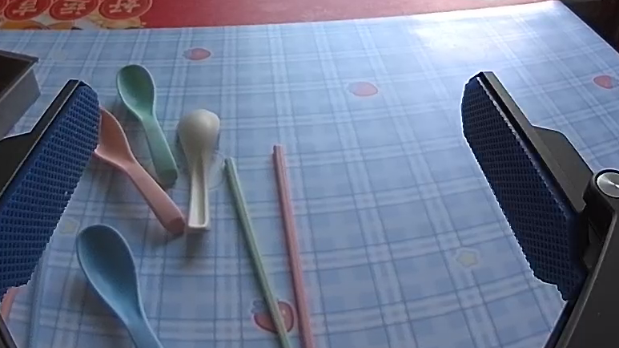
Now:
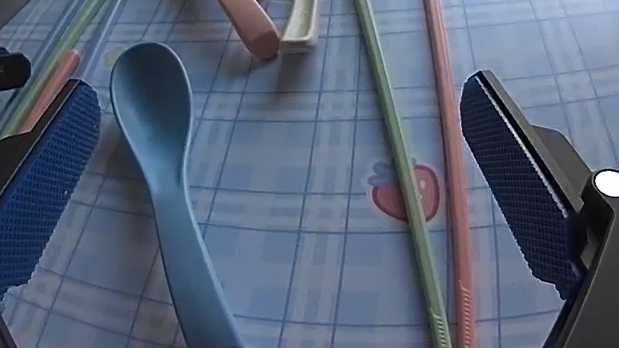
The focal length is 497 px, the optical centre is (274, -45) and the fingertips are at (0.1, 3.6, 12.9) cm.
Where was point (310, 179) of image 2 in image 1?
[216, 310]
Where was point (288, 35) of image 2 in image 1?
[191, 222]
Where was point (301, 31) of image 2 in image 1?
[199, 219]
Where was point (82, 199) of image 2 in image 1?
[69, 327]
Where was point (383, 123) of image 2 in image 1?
[256, 276]
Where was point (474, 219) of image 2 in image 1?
[315, 330]
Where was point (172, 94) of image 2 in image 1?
[120, 257]
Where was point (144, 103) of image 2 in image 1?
[102, 265]
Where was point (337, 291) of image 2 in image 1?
out of view
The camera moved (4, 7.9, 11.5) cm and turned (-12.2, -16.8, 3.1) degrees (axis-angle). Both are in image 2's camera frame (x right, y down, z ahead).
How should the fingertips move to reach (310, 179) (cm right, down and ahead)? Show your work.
Match in image 1: (216, 310)
Lens distortion: too large to triangulate
Depth by eye: about 17.1 cm
Right of the camera: about 1.3 cm
Down from the camera: about 8.3 cm
From the fingertips = (right, down, depth) - fingertips = (1.3, 8.3, 17.1) - (0.1, 3.6, 12.9) = (1.2, 4.7, 4.2) cm
Between the fingers? no
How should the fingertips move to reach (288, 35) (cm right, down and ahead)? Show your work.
Match in image 1: (191, 222)
Lens distortion: too large to triangulate
Depth by eye: about 22.2 cm
Right of the camera = (x - centre x) * depth / focal length = (288 - 274) * 22.2 / 497 = 0.6 cm
Down from the camera = (y - centre y) * depth / focal length = (35 - (-45)) * 22.2 / 497 = 3.6 cm
From the fingertips = (right, down, depth) - fingertips = (0.6, 3.6, 22.2) - (0.1, 3.6, 12.9) = (0.5, 0.0, 9.3) cm
Between the fingers? no
